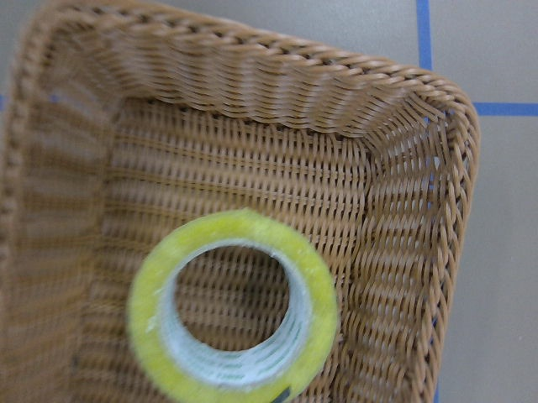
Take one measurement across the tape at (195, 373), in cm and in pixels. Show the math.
Real span ≈ 12.6 cm
Edge pixels: (128, 306), (336, 306)
Span in the image = 336 − 128 = 208 px
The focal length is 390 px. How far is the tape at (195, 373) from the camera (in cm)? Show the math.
Depth = focal length × real span / span in the image = 390 × 12.6 / 208 = 23.6 cm
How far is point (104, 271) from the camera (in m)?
0.26
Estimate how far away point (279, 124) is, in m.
0.27
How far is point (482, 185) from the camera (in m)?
0.30
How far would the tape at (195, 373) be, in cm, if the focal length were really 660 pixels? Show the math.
Depth = focal length × real span / span in the image = 660 × 12.6 / 208 = 40.0 cm
